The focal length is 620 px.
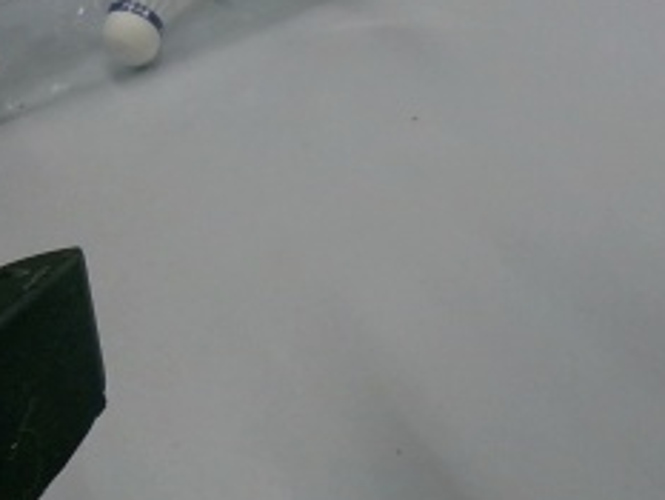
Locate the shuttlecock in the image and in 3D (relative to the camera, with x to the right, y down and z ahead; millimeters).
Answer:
(135, 27), at (-89, -101, 290)

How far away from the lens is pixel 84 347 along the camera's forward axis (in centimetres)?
8.6

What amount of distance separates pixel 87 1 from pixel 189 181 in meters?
0.169

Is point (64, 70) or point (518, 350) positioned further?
point (64, 70)

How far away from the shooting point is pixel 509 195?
23.2 centimetres

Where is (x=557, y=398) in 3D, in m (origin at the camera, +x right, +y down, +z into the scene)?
(0.066, 0.043, 0.177)

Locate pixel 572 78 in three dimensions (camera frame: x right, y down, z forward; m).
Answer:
(0.107, -0.076, 0.276)

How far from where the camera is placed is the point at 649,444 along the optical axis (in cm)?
16.5

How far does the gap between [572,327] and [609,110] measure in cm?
11.6

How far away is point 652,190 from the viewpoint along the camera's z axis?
228 mm

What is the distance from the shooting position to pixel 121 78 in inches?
11.89

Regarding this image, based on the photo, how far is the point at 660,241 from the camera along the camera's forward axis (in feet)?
0.694

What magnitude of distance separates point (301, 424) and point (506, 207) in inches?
4.37

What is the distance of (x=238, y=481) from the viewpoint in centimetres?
16.9

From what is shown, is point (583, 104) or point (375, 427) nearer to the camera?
point (375, 427)

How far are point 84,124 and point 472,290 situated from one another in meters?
0.186

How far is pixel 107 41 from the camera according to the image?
0.294 metres

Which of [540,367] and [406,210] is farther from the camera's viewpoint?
[406,210]
